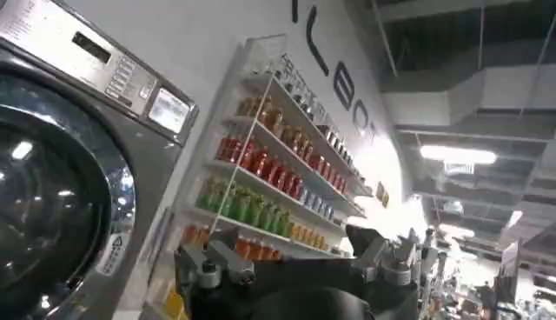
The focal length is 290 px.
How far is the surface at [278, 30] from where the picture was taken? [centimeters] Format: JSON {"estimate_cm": 246}
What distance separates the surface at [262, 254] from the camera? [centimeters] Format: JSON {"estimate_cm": 236}
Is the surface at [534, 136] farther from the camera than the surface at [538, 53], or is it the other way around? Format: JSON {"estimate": "surface at [534, 136]"}
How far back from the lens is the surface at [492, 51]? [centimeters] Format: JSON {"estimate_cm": 418}
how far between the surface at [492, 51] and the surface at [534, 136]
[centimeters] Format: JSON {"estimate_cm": 184}
